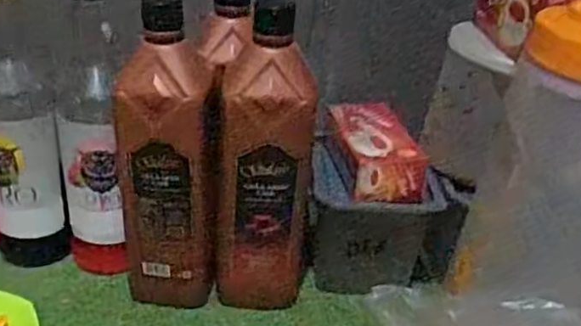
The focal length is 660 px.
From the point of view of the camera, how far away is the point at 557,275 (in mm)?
492

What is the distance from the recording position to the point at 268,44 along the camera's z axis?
50.0cm

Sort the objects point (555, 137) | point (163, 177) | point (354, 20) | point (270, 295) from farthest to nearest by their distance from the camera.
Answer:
point (354, 20) > point (270, 295) > point (163, 177) > point (555, 137)

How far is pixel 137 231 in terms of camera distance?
541mm

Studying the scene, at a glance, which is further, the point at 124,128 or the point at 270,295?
the point at 270,295

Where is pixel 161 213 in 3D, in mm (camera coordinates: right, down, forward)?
(-105, 41, 526)

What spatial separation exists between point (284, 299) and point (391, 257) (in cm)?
9.8

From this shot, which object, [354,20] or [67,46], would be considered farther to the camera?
[354,20]

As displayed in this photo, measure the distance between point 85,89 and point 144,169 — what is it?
0.343ft

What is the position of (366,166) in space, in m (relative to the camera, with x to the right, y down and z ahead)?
(0.062, 0.004, 0.558)

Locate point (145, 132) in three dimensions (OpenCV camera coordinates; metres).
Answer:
(-0.110, -0.022, 0.493)

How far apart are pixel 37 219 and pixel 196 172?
0.186 meters

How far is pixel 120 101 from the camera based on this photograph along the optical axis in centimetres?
48.8

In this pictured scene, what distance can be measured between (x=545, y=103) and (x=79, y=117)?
0.365 meters

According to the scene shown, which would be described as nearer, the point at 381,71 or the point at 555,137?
the point at 555,137

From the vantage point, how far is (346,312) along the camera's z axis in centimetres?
58.5

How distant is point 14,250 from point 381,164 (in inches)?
13.98

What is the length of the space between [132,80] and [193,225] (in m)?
0.126

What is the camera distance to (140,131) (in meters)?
0.493

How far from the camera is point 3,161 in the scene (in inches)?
22.01

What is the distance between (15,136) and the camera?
565mm

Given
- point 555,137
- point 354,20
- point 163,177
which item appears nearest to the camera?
point 555,137

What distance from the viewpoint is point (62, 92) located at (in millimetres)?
560
